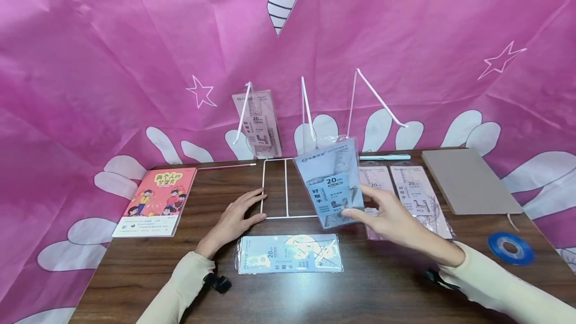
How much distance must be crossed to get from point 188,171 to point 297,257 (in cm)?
42.2

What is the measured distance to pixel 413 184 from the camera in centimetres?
53.5

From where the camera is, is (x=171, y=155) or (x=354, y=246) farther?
(x=171, y=155)

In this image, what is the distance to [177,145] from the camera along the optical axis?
1.968ft

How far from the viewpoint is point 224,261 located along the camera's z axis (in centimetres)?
46.7

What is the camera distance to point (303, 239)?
0.474m

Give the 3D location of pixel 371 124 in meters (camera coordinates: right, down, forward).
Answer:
(0.235, -0.113, 0.556)

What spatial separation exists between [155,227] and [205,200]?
13.5cm

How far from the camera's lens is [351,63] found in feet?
1.395

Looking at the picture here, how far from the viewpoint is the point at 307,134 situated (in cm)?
57.1

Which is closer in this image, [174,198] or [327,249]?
[327,249]

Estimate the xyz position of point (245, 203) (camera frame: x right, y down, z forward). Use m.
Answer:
(-0.095, 0.113, 0.514)

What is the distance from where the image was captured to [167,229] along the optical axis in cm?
52.1

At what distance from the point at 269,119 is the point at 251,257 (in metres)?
0.349

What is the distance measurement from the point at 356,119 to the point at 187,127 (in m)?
0.437

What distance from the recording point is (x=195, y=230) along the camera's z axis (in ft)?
1.722

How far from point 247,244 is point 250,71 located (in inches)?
16.25

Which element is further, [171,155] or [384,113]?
[171,155]

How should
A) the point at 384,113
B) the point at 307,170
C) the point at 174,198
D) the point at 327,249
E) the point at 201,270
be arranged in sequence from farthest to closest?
the point at 174,198 → the point at 384,113 → the point at 327,249 → the point at 201,270 → the point at 307,170

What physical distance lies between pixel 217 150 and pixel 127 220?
310mm

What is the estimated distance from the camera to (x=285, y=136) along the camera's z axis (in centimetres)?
57.8

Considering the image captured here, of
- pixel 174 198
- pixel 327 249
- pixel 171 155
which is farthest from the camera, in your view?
pixel 171 155

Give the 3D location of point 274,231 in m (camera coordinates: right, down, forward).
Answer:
(-0.021, 0.187, 0.503)
